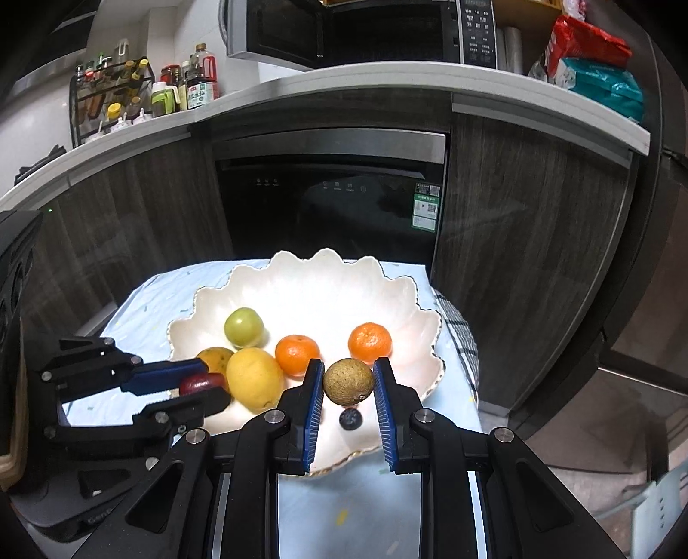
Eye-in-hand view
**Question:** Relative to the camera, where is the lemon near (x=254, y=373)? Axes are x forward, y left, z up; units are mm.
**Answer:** 216, 82, -68

